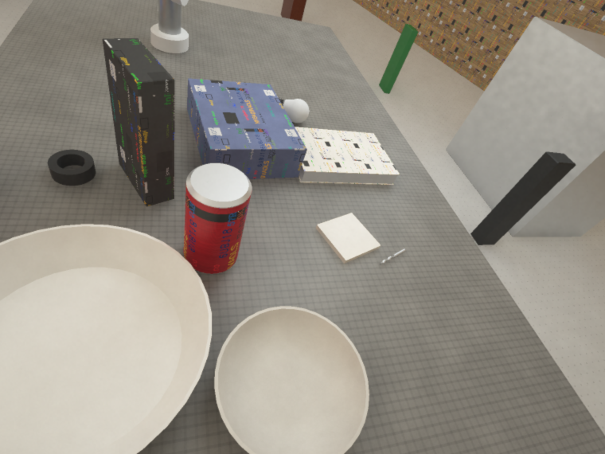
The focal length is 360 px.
Question: Depth to the tile near (348, 237), please.
a) 52 cm b) 79 cm c) 34 cm
Answer: a

Question: I want to know how far the surface at (371, 138) is from the camera.
a) 32 cm b) 7 cm c) 15 cm d) 70 cm
Answer: d

Question: Which of these is closer to the viewer: the surface at (520, 412) or the can near (215, 217)?
a) the can near (215, 217) b) the surface at (520, 412)
Answer: a

Question: For this photo, is the surface at (72, 417) or the surface at (200, 158) closer to the camera?
a) the surface at (200, 158) b) the surface at (72, 417)
Answer: b

Question: how far is the box near (142, 117) from the tile near (348, 237) in real life
a) 17 cm b) 31 cm c) 54 cm
Answer: b

Question: Find the distance between the box near (142, 117) and the camera.
a) 65 cm b) 37 cm
Answer: b

Question: Relative to the camera, is the surface at (232, 239) nearer than the surface at (336, 260)?
a) No b) Yes
Answer: b

